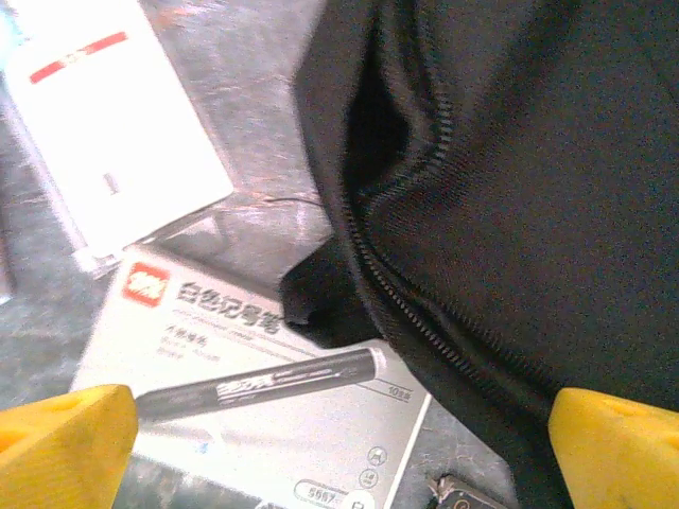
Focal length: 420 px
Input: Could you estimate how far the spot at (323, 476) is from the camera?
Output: 7.0 in.
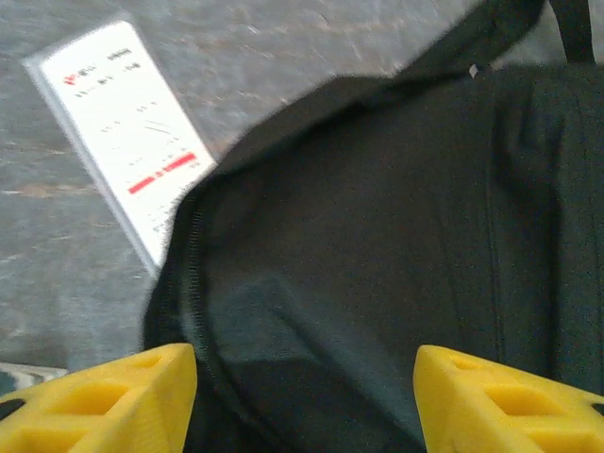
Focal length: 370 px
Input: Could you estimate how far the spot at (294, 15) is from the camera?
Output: 11.9 in.
